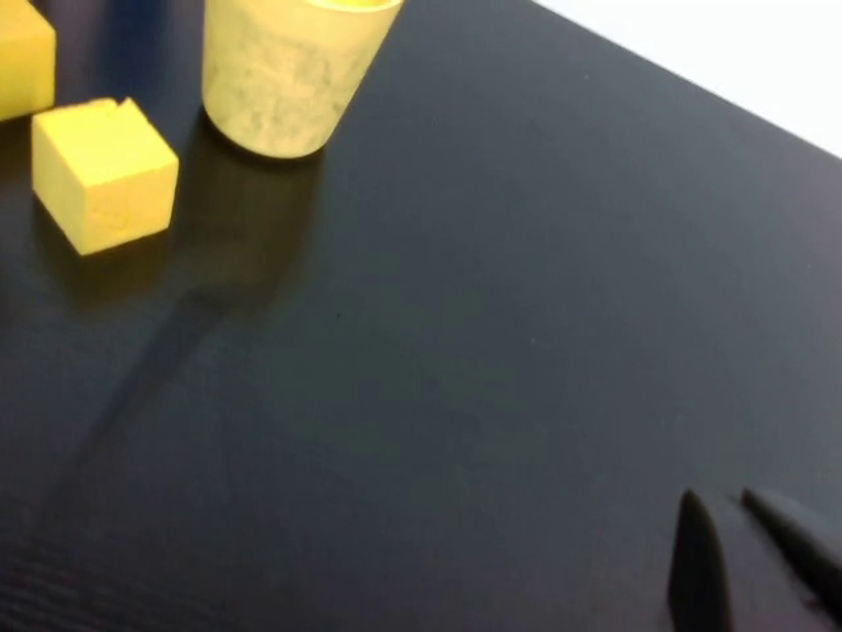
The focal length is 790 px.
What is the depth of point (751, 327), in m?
0.42
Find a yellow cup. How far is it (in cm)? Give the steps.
Pixel: (290, 66)
Endpoints: (201, 79), (362, 79)
Size in pixels = 362 - 201 = 161 px
Actual size ≈ 7.1 cm
Depth = focal length · actual size / size in pixels = 790 · 7.1 / 161 = 34.8 cm
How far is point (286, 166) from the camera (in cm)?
36.2
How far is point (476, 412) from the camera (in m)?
0.31
